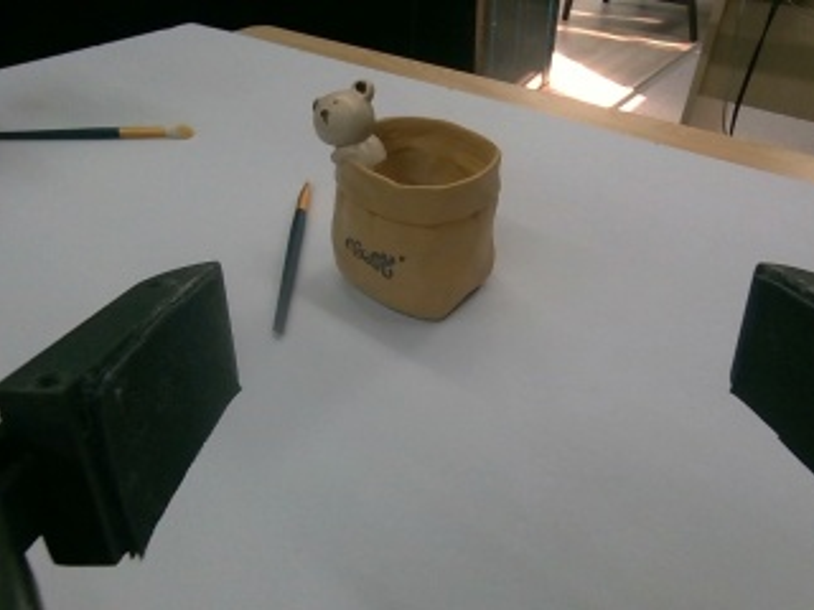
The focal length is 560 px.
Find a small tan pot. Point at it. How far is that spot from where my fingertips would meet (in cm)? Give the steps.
Where the fingertips would meet: at (497, 336), depth: about 11.2 cm
Small tan pot: at (415, 204), depth: about 23.6 cm
Ahead = object depth - fingertip depth = 23.6 - 11.2 = 12.4 cm
Right of the fingertips: about -2.5 cm
Down from the fingertips: about -4.9 cm
Distance = sqrt(ahead^2 + right^2 + down^2) = sqrt(12.4^2 + (-2.5)^2 + (-4.9)^2) = 13.6 cm
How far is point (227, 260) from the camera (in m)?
0.319
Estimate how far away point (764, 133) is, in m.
2.016
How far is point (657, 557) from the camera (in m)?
0.188
